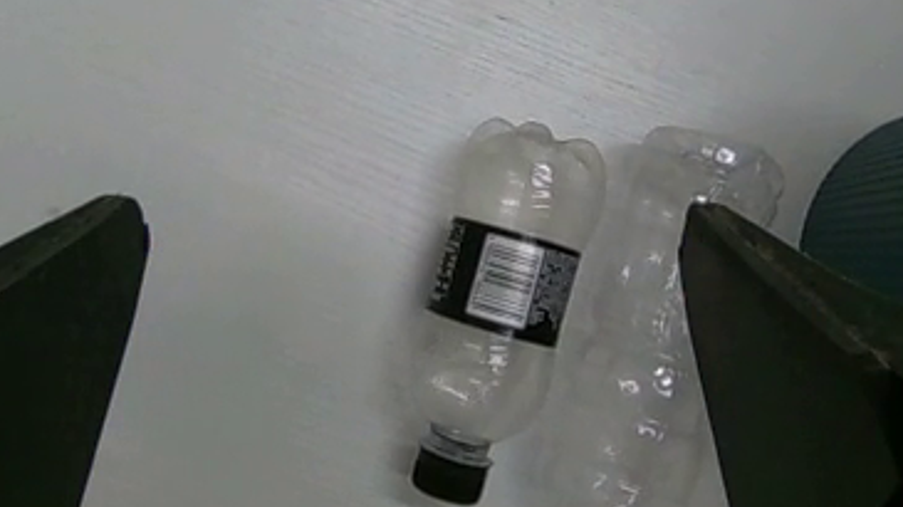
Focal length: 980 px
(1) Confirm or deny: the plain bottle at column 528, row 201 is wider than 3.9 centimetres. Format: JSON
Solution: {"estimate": true}
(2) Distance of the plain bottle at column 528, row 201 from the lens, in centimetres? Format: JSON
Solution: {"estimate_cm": 39.0}
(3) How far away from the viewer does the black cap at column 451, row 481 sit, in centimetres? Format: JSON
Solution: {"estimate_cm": 38.8}
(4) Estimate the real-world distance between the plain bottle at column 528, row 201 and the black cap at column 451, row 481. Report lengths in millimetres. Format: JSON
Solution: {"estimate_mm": 116}
